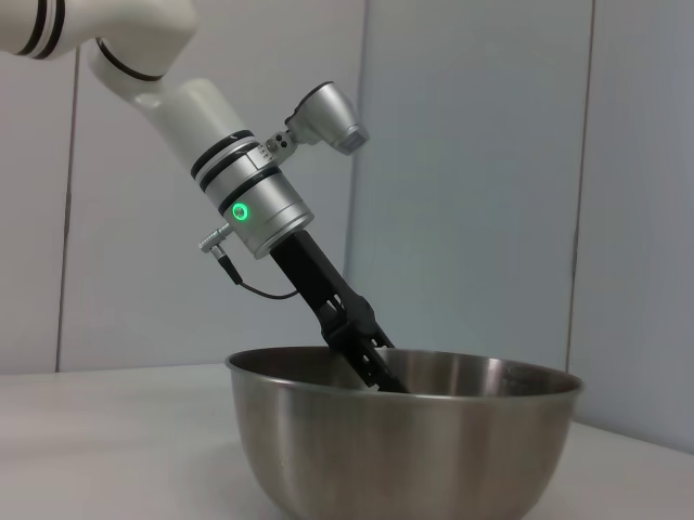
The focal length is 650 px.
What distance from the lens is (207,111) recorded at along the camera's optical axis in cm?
50.7

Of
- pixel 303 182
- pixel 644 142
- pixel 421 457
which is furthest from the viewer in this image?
pixel 303 182

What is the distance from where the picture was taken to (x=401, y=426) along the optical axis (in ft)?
1.005

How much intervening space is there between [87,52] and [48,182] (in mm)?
167

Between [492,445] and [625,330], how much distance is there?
43.8cm

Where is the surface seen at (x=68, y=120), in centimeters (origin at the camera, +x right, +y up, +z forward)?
(-34.7, 17.1, 80.5)

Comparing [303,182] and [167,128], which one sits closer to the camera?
[167,128]

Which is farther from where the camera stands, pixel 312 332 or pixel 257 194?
pixel 312 332

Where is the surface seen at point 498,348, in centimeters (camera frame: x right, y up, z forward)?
(18.1, -10.9, 82.6)

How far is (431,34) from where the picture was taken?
923 mm

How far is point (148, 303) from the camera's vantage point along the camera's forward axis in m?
0.869

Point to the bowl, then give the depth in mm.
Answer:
[401,444], 308 mm

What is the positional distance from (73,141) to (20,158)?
6.4 centimetres

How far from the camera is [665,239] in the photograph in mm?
660

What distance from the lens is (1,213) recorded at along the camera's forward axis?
2.534ft

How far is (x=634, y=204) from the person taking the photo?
68.7cm

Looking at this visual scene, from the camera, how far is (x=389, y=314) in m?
0.981

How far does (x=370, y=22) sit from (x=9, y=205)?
58.5 cm
